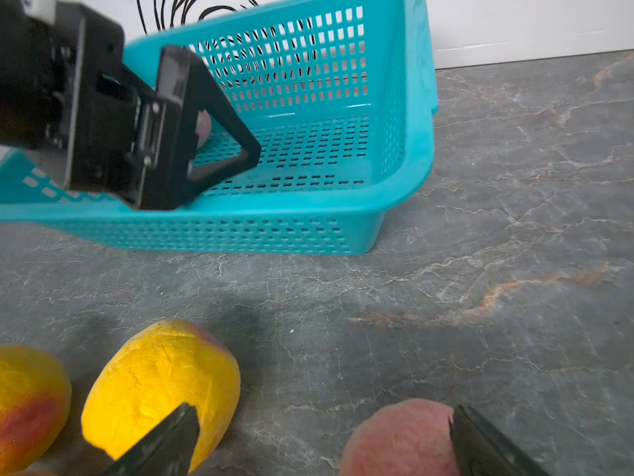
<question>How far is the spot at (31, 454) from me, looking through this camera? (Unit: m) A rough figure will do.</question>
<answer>Estimated at 0.18 meters.</answer>
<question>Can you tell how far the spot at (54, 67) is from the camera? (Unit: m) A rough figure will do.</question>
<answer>Its depth is about 0.11 meters.</answer>
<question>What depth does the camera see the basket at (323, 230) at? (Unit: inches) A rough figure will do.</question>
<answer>7 inches, roughly.</answer>
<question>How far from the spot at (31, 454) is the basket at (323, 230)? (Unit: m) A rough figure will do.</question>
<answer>Straight line: 0.23 meters.</answer>
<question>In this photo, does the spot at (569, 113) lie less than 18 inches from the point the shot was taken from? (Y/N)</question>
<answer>Y.</answer>
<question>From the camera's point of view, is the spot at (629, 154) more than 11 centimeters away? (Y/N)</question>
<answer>Y.</answer>
